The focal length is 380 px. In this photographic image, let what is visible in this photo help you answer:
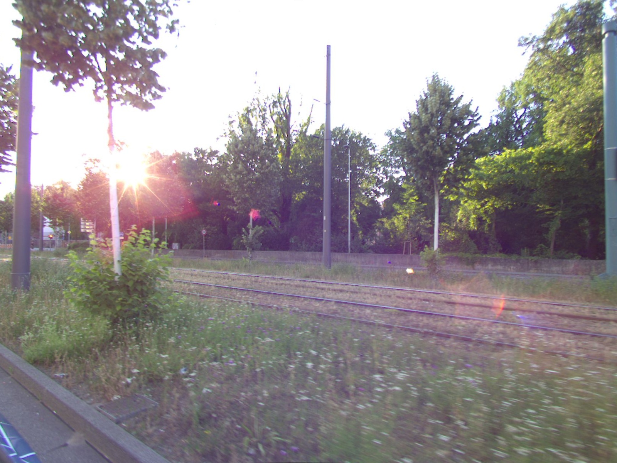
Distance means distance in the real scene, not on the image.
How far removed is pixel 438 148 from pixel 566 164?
42.8 feet

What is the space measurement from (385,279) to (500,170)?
51.9 feet

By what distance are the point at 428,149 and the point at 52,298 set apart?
36.5 ft

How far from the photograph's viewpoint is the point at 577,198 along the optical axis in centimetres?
2378

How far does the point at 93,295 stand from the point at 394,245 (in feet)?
80.0

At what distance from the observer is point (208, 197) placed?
4143cm

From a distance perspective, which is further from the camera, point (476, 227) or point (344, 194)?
point (344, 194)

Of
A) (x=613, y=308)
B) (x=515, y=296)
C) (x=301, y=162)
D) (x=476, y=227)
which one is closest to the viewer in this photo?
(x=613, y=308)

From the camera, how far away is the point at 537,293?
9.55 meters

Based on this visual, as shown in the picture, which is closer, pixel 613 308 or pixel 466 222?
pixel 613 308

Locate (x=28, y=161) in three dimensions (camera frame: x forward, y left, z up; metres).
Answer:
(8.52, 6.30, 1.52)

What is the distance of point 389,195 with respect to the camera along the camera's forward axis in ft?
191

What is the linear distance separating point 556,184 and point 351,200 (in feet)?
46.3

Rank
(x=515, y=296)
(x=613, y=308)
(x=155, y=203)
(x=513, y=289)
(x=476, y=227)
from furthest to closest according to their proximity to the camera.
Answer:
(x=155, y=203) > (x=476, y=227) > (x=513, y=289) > (x=515, y=296) > (x=613, y=308)

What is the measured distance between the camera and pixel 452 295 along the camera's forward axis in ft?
31.1

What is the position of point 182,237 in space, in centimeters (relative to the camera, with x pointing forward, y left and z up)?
(4469, 1478, -75)

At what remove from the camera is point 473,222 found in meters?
24.5

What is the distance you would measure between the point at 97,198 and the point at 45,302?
92.3 feet

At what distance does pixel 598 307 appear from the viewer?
786cm

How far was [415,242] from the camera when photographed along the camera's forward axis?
30324mm

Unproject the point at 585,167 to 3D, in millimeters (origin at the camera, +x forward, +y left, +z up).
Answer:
(21497, -15235, 3423)

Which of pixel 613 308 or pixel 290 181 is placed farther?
pixel 290 181

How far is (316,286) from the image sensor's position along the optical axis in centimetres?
1120
